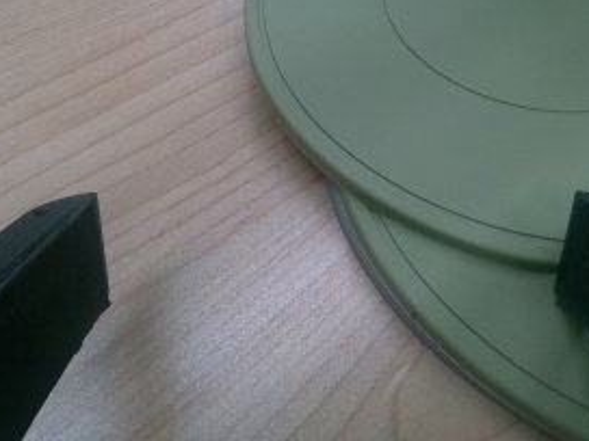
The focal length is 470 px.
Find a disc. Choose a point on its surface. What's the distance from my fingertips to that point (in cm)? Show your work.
Where the fingertips would meet: pixel (322, 208), depth ≈ 11.2 cm
Disc: pixel (475, 305), depth ≈ 8.5 cm
Forward = object depth - fingertip depth = 8.5 - 11.2 = -2.7 cm
Right of the fingertips ≈ 2.5 cm
Down from the fingertips ≈ 1.6 cm
Straight-line distance = √(forward² + right² + down²) = √((-2.7)² + 2.5² + 1.6²) = 4.0 cm
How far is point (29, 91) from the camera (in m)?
0.141
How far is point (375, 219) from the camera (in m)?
0.101
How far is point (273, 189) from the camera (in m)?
0.123
